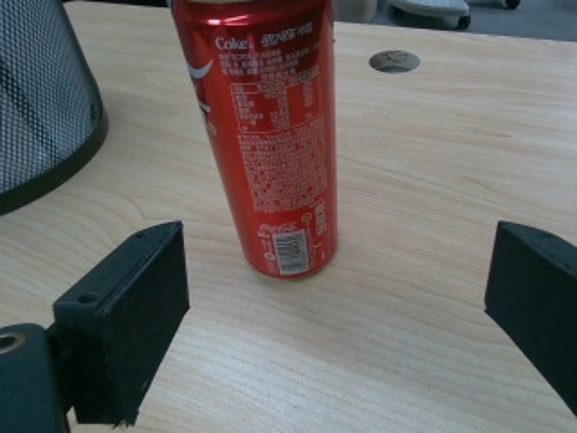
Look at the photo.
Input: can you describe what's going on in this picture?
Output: a drink can stands on a light wood-grain table between two dark gripper fingers. a mesh container sits off to the left, and part of a chair base shows on the floor in the background.
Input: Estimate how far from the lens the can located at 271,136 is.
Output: 15.0 centimetres
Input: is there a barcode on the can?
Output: yes, there's a barcode near the bottom of the can.
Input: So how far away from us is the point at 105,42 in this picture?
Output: 50.8 centimetres
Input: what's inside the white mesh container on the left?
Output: the mesh container on the left is actually black, and nothing can be clearly seen inside it.
